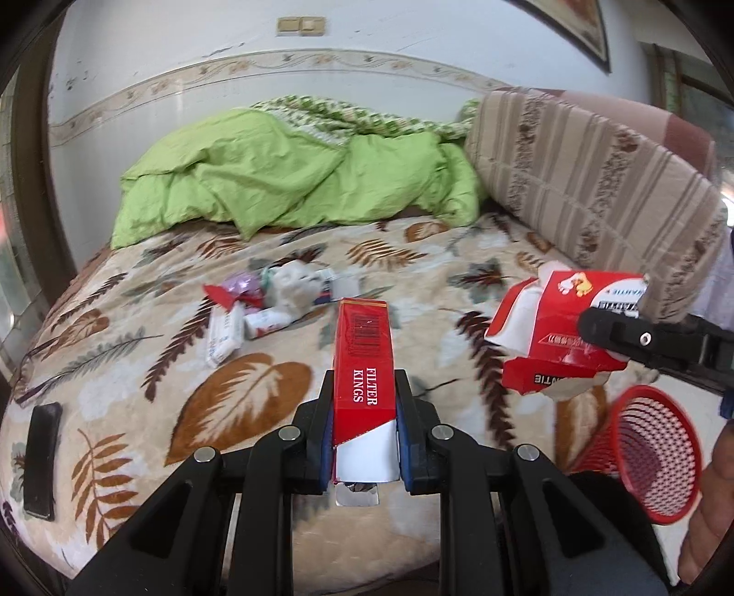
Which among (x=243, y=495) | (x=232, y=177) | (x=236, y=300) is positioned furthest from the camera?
(x=232, y=177)

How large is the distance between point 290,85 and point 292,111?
20.9cm

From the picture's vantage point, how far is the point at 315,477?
0.066m

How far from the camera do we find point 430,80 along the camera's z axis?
2.785 feet

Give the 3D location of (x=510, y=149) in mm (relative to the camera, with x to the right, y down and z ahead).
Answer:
(387, -419, 597)

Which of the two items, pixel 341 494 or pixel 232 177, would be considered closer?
pixel 341 494

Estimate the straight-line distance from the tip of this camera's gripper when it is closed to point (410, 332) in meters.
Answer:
0.227

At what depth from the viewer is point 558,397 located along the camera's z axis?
128 mm

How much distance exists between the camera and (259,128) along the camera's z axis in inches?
23.19

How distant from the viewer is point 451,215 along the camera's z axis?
0.704 metres

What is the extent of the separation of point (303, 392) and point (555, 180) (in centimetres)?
68.9

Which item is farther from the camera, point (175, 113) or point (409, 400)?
point (175, 113)

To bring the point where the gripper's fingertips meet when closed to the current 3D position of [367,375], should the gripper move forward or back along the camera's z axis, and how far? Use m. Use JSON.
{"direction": "back", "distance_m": 0.025}

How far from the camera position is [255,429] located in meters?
0.222

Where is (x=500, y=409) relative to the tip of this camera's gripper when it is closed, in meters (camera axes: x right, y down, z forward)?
(0.136, 0.069, 0.117)

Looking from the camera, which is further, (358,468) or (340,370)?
(340,370)

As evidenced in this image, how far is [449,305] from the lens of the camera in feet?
1.317

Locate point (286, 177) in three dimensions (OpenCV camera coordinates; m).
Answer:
(-0.190, -0.306, 0.604)

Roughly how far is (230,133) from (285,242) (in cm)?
33.4

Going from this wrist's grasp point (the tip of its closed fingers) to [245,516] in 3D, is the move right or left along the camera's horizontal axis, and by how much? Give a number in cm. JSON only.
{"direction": "left", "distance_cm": 2.6}

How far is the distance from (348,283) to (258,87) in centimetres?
83.4

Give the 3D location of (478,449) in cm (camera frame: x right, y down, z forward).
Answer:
(3.2, 4.0, 6.8)

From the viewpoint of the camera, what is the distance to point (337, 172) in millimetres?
678

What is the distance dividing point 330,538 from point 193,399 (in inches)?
7.43

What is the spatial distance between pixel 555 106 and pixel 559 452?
715 mm

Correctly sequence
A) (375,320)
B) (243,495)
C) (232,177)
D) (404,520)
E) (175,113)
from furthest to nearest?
(175,113) → (232,177) → (404,520) → (375,320) → (243,495)

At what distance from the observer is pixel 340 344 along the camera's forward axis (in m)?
0.116
